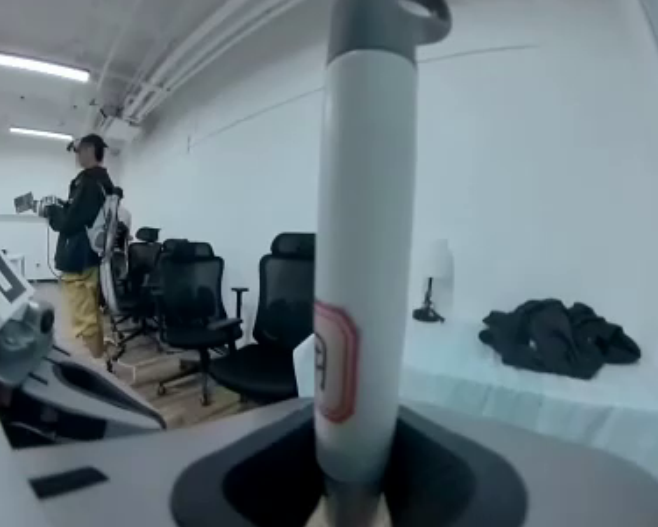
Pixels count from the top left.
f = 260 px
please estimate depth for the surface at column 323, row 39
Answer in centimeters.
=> 147.2 centimeters
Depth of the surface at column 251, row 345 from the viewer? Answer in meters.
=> 1.558 meters
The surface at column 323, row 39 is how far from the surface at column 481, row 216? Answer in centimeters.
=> 154.4 centimeters
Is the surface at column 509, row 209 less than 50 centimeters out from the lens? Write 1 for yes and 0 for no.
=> 0
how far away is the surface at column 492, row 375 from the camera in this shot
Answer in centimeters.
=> 61.0 centimeters
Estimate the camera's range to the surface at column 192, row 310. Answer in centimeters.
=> 189.7 centimeters
